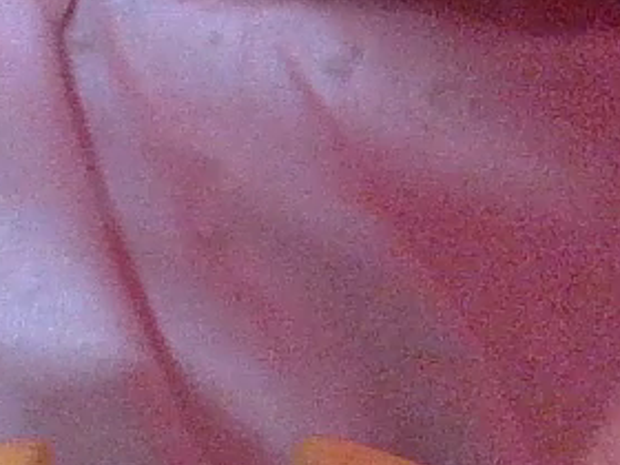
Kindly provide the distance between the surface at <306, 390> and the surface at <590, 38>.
About 141 millimeters.
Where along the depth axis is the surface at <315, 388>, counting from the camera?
About 177 millimeters.
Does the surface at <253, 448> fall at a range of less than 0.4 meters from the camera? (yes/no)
Yes.
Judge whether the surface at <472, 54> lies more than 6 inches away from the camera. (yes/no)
Yes.
